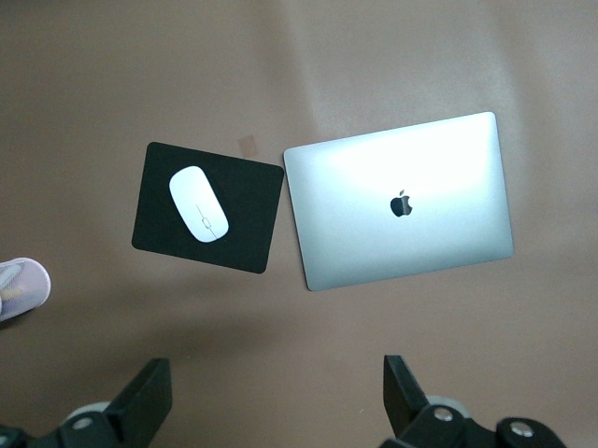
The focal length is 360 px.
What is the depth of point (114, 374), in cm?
56.7
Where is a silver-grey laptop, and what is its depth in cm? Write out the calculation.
Location: (404, 201)
Opposite edges: (296, 220), (504, 183)
Apparent size = √((504 − 296)² + (220 − 183)²) = 211 px
Actual size ≈ 30.2 cm
Depth = focal length × actual size / apparent size = 360 × 30.2 / 211 = 51.5 cm
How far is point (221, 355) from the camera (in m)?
0.557
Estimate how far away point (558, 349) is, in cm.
53.6
